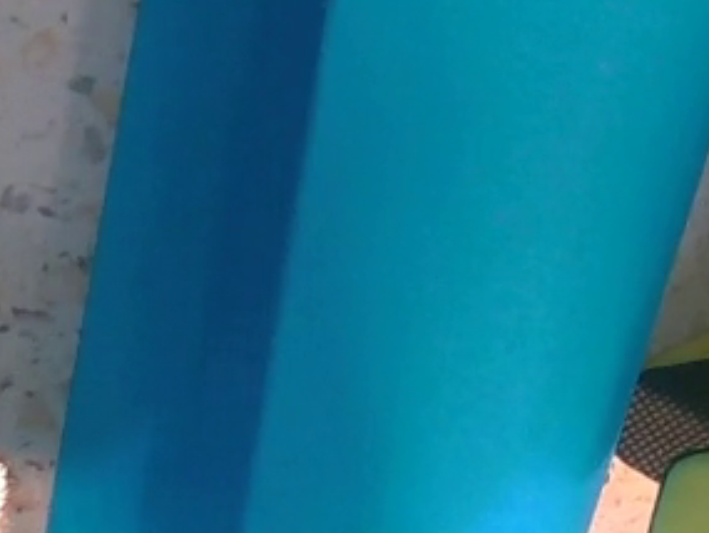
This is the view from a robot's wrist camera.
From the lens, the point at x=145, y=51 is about 9.2 centimetres away.
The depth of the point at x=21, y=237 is 8.9 centimetres.
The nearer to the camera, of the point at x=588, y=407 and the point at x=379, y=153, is the point at x=379, y=153.
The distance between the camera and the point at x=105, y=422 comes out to 9.9 centimetres.
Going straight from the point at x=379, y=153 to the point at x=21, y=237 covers 3.7 centimetres.
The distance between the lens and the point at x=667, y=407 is 15.8 centimetres.
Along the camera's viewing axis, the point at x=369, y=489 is 11.2 centimetres out.
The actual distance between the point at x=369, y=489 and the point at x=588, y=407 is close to 4.3 centimetres.
